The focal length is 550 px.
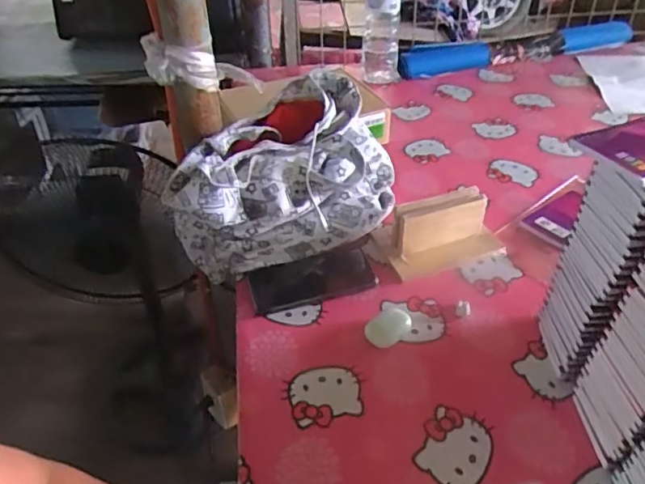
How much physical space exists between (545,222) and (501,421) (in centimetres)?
35.0

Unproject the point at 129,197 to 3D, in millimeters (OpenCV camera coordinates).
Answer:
(-366, -85, 1047)

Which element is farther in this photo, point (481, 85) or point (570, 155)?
point (481, 85)

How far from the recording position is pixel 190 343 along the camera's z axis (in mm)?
1616

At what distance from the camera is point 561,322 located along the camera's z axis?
24.11 inches

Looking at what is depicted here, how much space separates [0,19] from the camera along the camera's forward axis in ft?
5.905

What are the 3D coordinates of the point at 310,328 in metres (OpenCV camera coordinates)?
(-0.015, 0.106, 0.678)

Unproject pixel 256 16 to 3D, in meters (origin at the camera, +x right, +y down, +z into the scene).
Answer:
(-0.149, -0.512, 1.250)

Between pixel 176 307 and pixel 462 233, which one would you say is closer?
pixel 462 233

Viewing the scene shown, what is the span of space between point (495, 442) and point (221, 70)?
560mm

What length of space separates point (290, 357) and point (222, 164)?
9.66 inches

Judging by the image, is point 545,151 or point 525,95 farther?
point 525,95

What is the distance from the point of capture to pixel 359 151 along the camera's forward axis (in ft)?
2.517

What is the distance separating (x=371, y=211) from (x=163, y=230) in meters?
0.702

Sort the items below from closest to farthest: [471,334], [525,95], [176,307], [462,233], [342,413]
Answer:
[342,413], [471,334], [462,233], [525,95], [176,307]

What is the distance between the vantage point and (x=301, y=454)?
0.555 metres

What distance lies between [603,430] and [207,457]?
1.229 metres

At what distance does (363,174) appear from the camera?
0.779 m

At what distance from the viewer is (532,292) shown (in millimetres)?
709

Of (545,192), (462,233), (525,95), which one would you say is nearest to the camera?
(462,233)

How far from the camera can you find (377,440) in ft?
1.830

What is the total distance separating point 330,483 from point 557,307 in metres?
0.316

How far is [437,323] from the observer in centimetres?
67.4
